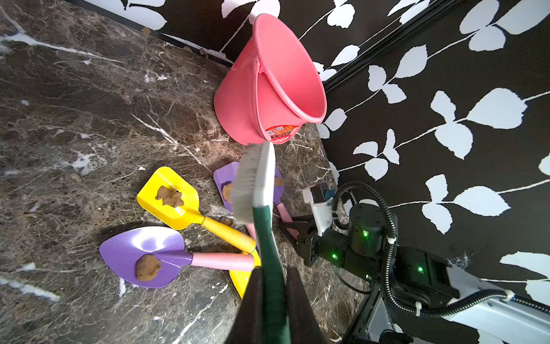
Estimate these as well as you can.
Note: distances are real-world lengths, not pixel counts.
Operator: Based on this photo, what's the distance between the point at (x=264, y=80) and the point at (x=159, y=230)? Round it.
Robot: About 26 centimeters
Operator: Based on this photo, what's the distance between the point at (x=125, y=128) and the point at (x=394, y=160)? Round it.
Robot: About 77 centimeters
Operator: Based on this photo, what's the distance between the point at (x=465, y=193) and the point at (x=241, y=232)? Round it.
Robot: About 67 centimeters
